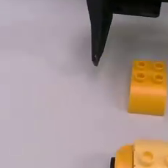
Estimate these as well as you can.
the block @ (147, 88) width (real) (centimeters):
3.2
